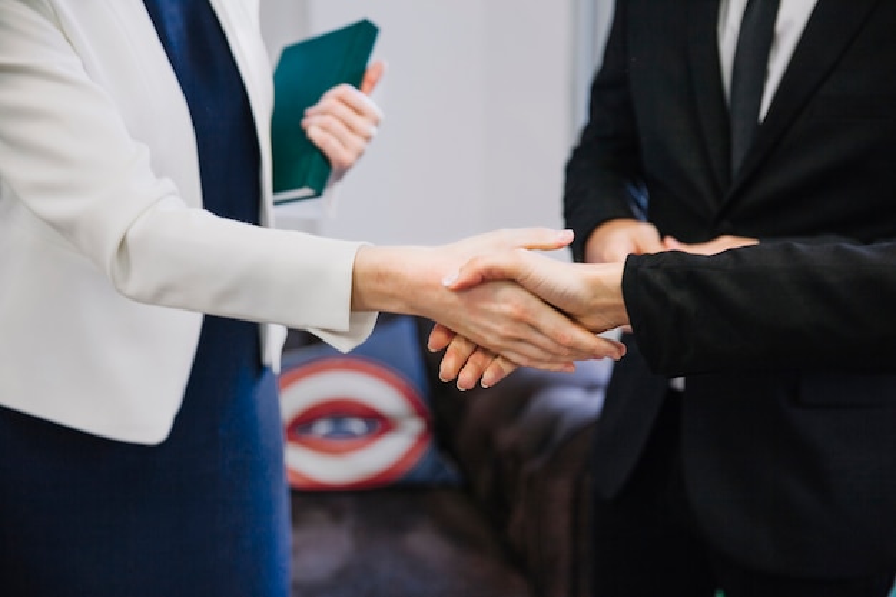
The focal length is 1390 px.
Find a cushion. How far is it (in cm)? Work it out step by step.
Location: (361, 414)
Edges: (315, 344), (407, 484)
Span in pixels = √((407 − 315)² + (484 − 344)²) = 168 px
Actual span ≈ 29.2 cm
Depth = focal length × actual span / span in pixels = 1390 × 29.2 / 168 = 241.6 cm
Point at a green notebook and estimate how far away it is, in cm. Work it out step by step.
Location: (305, 92)
Edges: (276, 202), (338, 29)
Span in pixels = √((338 − 276)² + (202 − 29)²) = 184 px
Actual span ≈ 19.5 cm
Depth = focal length × actual span / span in pixels = 1390 × 19.5 / 184 = 147.3 cm
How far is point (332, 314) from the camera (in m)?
1.248
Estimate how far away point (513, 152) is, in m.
2.704
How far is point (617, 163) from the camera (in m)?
1.611
